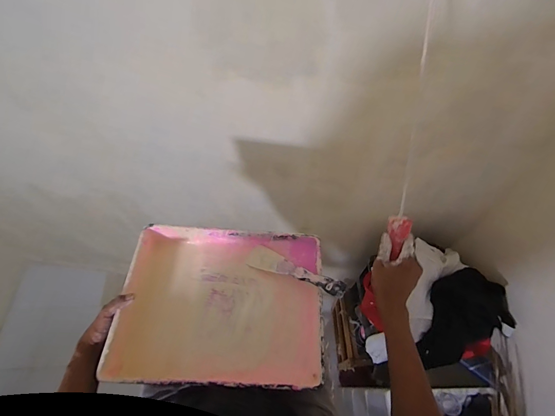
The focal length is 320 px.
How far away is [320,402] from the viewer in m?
0.524

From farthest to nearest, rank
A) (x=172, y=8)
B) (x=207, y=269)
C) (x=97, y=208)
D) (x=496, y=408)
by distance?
1. (x=97, y=208)
2. (x=496, y=408)
3. (x=172, y=8)
4. (x=207, y=269)

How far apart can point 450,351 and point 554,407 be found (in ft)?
0.934

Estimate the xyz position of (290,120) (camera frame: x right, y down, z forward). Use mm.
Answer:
(38, -249, 912)

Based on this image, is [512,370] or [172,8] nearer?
[172,8]

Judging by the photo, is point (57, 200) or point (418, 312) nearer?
point (418, 312)

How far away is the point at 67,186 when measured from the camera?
1814 millimetres

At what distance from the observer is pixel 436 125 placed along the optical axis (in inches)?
32.27

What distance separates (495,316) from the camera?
1015mm

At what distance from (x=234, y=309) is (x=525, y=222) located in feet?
3.090

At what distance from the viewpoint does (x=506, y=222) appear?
3.455 ft

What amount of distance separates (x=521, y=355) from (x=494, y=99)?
2.756 feet

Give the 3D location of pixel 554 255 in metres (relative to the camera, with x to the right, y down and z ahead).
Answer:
(0.797, 0.137, 0.917)

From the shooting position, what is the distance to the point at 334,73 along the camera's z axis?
0.728 m

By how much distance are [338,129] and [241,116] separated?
28.1cm

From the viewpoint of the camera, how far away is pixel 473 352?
108.0 cm

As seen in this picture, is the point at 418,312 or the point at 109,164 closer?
the point at 418,312

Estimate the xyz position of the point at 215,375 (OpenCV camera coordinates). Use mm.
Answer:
(-108, 291, 552)

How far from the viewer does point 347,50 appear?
669 mm

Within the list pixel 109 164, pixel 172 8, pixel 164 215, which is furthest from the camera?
pixel 109 164

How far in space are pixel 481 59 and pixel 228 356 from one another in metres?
0.775

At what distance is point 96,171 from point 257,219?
1038 mm

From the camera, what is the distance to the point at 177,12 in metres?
0.723
